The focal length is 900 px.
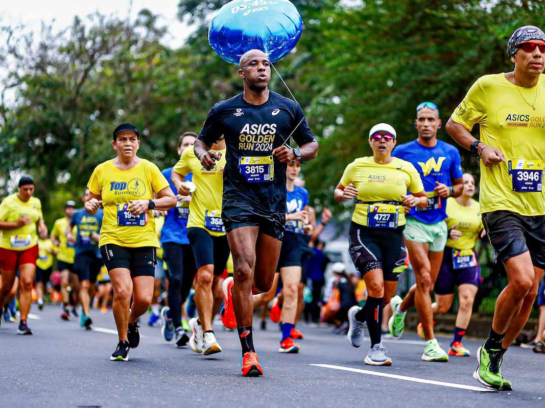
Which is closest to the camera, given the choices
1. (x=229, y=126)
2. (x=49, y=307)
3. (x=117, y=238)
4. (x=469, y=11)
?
(x=229, y=126)

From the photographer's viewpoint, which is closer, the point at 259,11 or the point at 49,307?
the point at 259,11

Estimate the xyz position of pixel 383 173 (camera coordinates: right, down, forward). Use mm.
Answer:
(1098, -306, 8883)

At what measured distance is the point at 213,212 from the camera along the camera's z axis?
30.7ft

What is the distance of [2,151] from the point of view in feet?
105

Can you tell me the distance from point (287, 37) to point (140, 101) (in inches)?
927

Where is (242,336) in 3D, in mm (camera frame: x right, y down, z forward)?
(-229, 1006, 6790)

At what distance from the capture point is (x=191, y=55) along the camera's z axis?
32.5 m

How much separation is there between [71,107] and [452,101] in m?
19.3

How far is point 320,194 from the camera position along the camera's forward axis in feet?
72.0

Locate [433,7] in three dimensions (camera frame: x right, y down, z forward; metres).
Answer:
(2.92, -3.56, 16.25)

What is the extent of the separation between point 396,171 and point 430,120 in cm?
113

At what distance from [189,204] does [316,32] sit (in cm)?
2052

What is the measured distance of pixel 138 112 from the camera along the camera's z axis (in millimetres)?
32123

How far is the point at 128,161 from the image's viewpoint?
8778mm

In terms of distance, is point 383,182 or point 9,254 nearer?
point 383,182

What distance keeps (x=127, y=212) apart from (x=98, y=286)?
1526 centimetres

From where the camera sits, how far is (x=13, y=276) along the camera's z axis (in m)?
12.3

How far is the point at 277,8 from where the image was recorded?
31.1ft

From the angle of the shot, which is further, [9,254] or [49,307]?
[49,307]

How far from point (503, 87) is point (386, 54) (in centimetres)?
1113

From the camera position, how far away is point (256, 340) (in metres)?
12.7

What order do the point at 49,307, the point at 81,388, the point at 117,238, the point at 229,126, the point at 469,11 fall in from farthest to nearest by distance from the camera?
the point at 49,307
the point at 469,11
the point at 117,238
the point at 229,126
the point at 81,388
